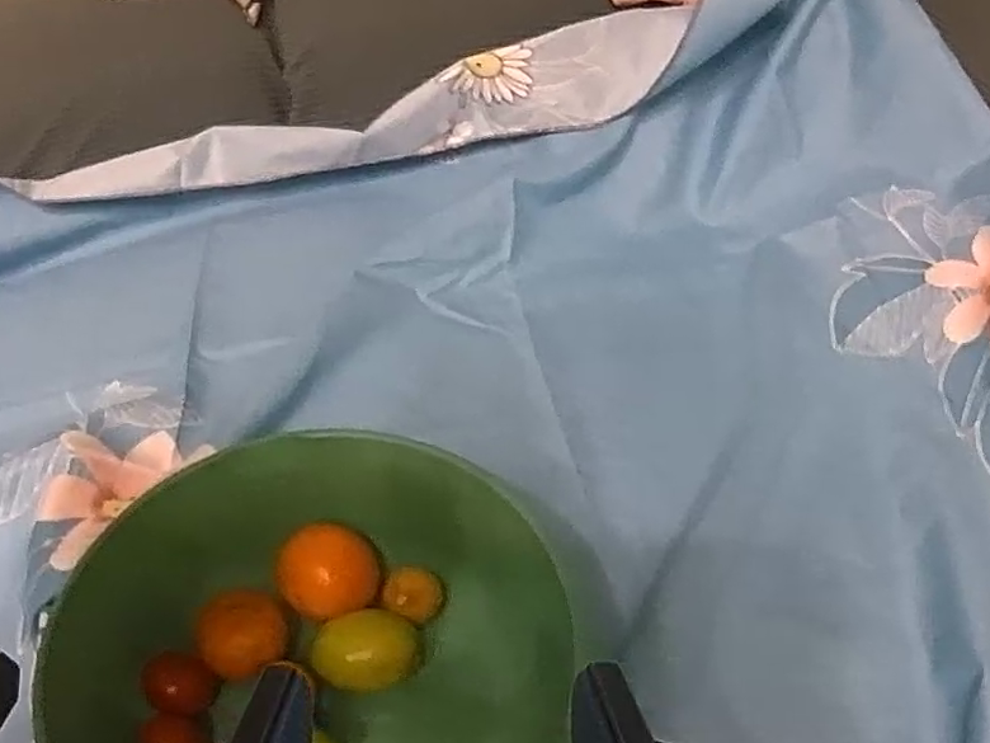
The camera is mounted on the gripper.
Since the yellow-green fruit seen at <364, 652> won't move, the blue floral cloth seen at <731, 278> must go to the left in the image to meet it.
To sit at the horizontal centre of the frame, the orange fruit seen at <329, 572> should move right.
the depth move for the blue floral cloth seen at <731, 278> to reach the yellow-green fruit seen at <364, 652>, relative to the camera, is closer
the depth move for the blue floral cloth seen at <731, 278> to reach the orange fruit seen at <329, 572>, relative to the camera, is closer
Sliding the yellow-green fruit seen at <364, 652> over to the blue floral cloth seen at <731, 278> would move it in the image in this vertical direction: up.
